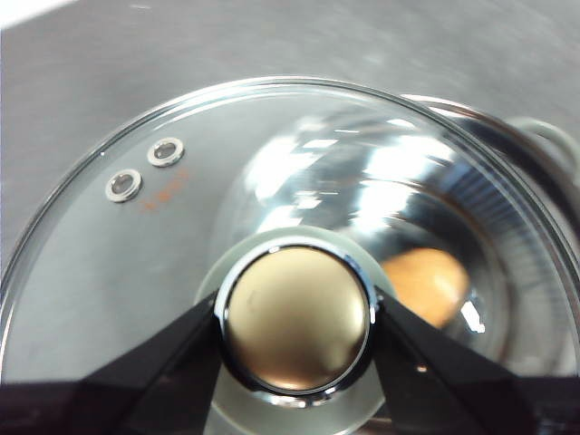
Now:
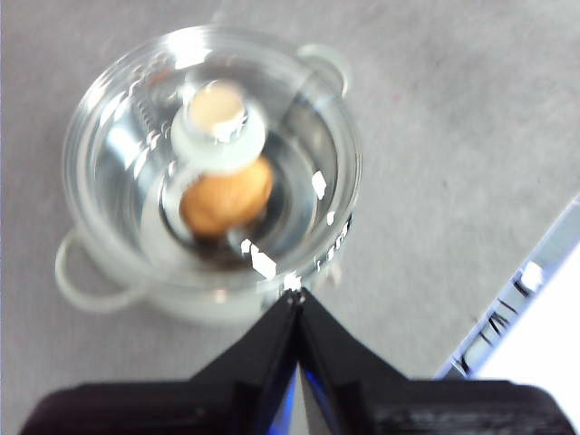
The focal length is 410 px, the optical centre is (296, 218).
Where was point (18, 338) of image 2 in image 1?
hidden
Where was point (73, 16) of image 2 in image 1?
[211, 42]
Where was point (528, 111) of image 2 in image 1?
out of view
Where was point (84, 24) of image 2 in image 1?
[222, 52]
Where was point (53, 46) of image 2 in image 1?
[186, 73]
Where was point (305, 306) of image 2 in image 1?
on the gripper
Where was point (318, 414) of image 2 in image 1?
on the gripper
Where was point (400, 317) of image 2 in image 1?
out of view
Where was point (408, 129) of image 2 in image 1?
out of view
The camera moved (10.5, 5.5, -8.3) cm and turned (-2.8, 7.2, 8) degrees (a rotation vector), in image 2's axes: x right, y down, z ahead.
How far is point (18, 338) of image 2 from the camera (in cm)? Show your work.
Same point in image 1: hidden, so can't triangulate
Estimated depth ≈ 41.0 cm
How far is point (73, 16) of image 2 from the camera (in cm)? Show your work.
Same point in image 1: (211, 42)
Lens distortion: small
Corrected for the turn = (211, 42) rotated by (2.8, -7.2, -8) degrees = (126, 28)
Parallax in x = 126 − 73 = 53 px
Pixels from centre = 126 − 296 = -170 px
Depth = (focal length × move right − pixels from centre × move ahead) / parallax = (410 × 10.5 − (-170) × (-8.3)) / 53 = (4305 − 1411) / 53 = 2894 / 53 = 54.6 cm
